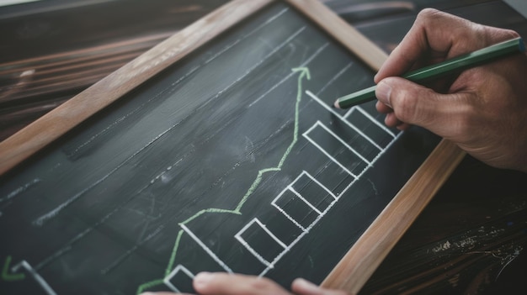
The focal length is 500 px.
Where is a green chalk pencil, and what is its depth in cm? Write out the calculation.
Position in the image: (442, 70)
Opposite edges: (334, 105), (523, 43)
Span in pixels = √((523 − 334)² + (105 − 43)²) = 199 px
Real span ≈ 15.0 cm
Depth = focal length × real span ÷ span in pixels = 500 × 15.0 ÷ 199 = 37.7 cm
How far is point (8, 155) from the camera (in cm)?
34.5
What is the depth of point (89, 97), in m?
0.38
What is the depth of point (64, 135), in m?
0.36
